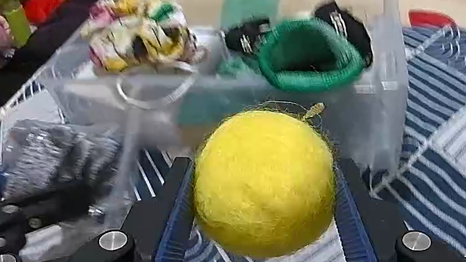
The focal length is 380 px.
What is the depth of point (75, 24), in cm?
80.4
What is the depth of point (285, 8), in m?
0.63
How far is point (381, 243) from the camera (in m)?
0.08
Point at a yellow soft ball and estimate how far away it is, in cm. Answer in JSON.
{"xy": [263, 181], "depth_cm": 9.9}
